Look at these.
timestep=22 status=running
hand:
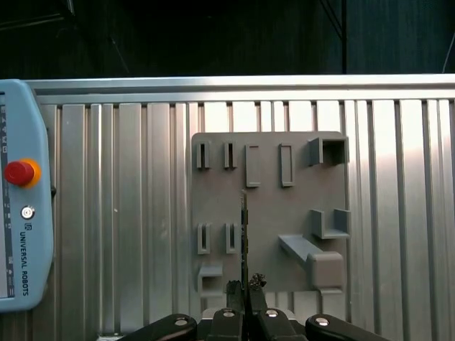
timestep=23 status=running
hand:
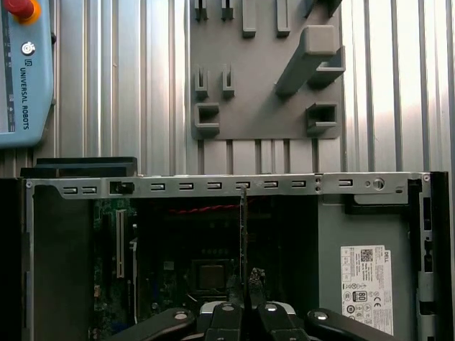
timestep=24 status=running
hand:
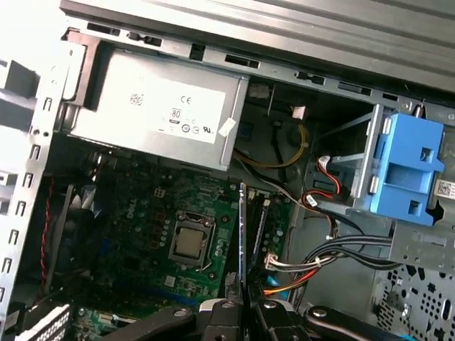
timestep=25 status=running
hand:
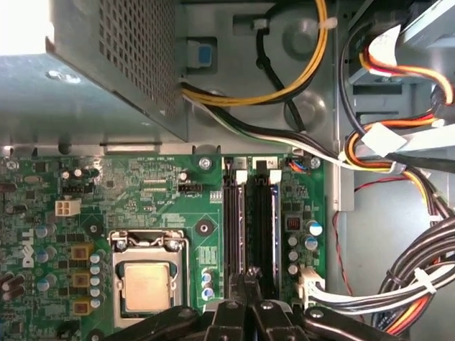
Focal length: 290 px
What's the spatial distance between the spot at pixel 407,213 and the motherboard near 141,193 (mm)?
187 mm
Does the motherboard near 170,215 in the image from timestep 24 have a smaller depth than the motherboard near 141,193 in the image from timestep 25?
Nope
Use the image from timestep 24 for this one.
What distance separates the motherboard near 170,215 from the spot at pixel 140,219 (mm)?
39 mm
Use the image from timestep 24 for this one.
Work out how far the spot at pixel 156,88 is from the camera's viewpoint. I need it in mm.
231 mm
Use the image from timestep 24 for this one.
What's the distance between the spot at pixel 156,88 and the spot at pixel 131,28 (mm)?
49 mm
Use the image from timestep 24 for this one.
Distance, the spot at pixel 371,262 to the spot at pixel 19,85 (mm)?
462 mm
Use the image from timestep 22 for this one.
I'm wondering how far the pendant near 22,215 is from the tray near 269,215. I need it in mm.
316 mm
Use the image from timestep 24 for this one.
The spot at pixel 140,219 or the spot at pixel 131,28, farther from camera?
The spot at pixel 140,219
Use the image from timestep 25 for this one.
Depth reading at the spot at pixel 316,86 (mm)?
198 mm
